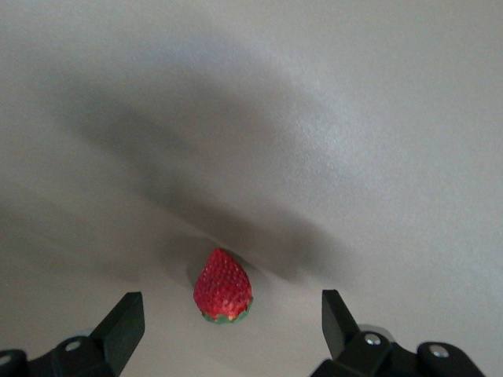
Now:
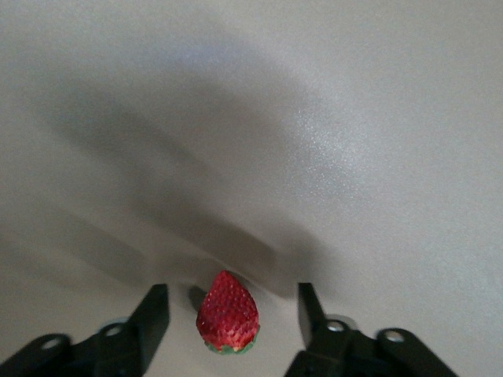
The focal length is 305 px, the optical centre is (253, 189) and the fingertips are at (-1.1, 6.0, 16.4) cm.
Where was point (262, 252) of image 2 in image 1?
[261, 237]
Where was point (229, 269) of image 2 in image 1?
[224, 246]
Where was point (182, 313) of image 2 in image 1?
[181, 290]
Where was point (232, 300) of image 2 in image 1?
[226, 274]
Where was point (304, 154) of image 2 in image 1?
[300, 148]
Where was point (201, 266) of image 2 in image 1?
[197, 244]
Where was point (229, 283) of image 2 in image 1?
[223, 258]
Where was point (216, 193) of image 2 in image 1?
[214, 181]
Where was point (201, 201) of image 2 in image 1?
[198, 187]
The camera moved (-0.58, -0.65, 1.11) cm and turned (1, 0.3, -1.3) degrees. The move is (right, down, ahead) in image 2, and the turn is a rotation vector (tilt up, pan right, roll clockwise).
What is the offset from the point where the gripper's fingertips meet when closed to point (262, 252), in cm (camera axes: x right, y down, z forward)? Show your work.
Same point in image 1: (261, 237)
Lens distortion: small
Without the rotation = (261, 237) rotated by (-1, -0.3, 1.3) degrees = (258, 243)
Shift in y = 243 - 252 = -9 px, too small to triangulate
Depth ≈ 15.5 cm
Right of the camera = (x - centre x) · depth / focal length = (262 - 253) · 15.5 / 305 = 0.5 cm
Down from the camera = (y - centre y) · depth / focal length = (252 - 189) · 15.5 / 305 = 3.2 cm
Offset = (right, down, depth) - fingertips = (0.5, 3.2, 15.5) - (-1.1, 6.0, 16.4) = (1.6, -2.8, -0.9) cm
Between the fingers? no
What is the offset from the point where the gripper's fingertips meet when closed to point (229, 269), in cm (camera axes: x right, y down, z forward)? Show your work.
Same point in image 1: (224, 246)
Lens distortion: small
Without the rotation = (224, 246) rotated by (-1, -0.3, 1.3) degrees = (221, 251)
Shift in y = 251 - 269 = -18 px
Pixels from centre = 251 - 189 = 62 px
Depth = (focal length · move down - pixels from centre · move ahead) / shift = (305 · (-0.65) - 62 · 1.11) / (-18) = (-198.25 - 68.82) / (-18) = -267.07 / (-18) = 14.8 cm
Right of the camera = (x - centre x) · depth / focal length = (229 - 253) · 14.8 / 305 = -1.2 cm
Down from the camera = (y - centre y) · depth / focal length = (269 - 189) · 14.8 / 305 = 3.9 cm
Offset = (right, down, depth) - fingertips = (-1.2, 3.9, 14.8) - (-1.1, 6.0, 16.4) = (-0.1, -2.1, -1.6) cm
Between the fingers? no
